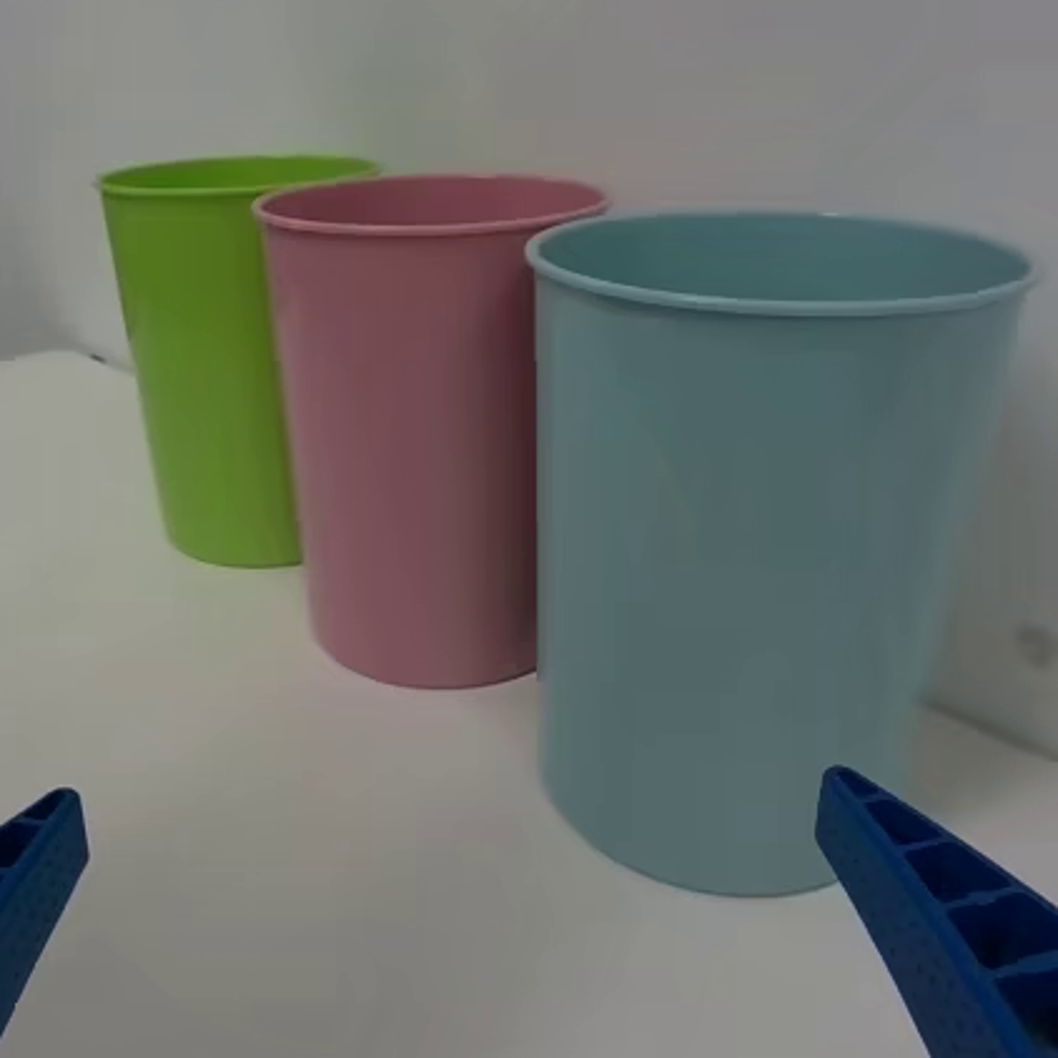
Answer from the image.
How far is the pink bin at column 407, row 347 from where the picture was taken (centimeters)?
41.0 centimeters, roughly.
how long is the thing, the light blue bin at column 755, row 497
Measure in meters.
That's around 0.263 meters.
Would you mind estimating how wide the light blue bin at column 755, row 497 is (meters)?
Best guess: 0.140 meters.
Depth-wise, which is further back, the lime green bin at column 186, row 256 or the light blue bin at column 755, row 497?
The lime green bin lies farther out.
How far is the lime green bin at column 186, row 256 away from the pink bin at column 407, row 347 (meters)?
About 0.169 meters.
